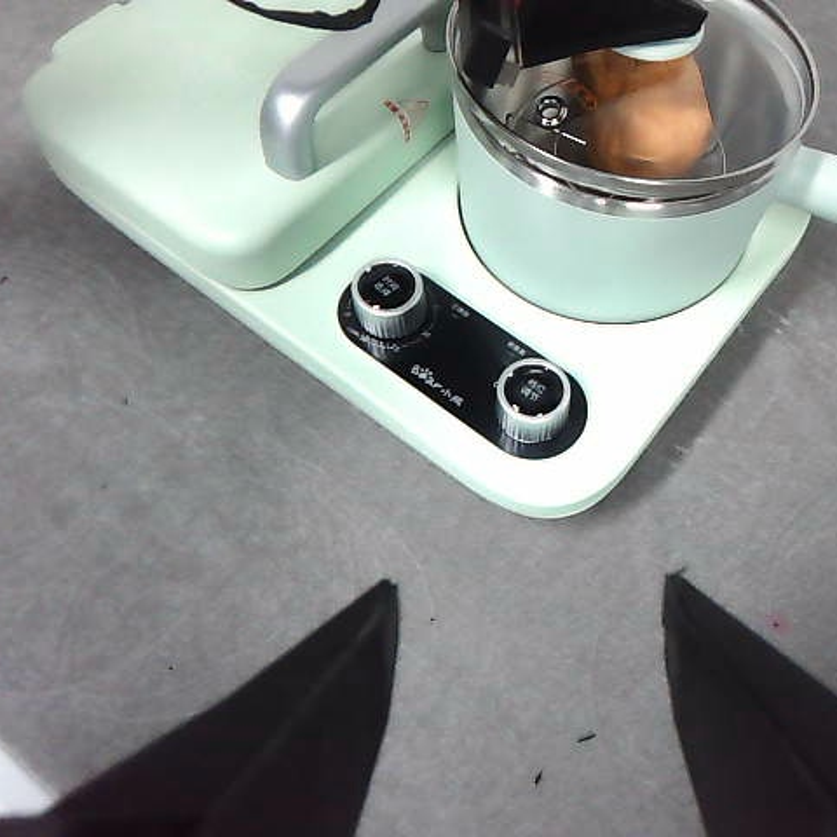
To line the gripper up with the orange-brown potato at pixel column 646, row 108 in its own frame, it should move 0.050 meters right and 0.073 meters up.
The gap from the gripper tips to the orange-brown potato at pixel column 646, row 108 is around 0.273 meters.
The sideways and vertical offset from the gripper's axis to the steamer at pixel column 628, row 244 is 0.041 meters right and 0.021 meters up.
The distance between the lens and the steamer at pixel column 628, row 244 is 0.325 meters.
